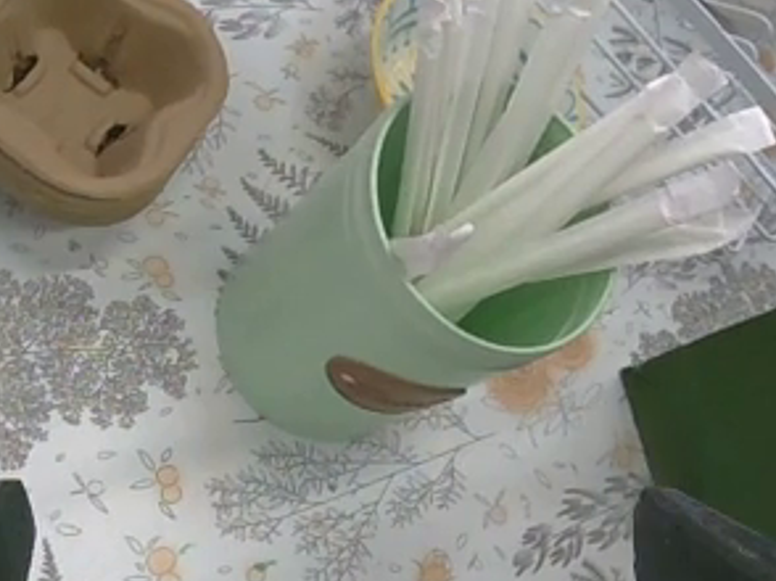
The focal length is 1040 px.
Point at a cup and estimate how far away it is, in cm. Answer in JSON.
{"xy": [333, 344], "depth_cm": 39.3}
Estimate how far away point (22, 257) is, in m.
0.45
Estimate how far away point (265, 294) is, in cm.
42.8
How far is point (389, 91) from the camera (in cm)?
53.3
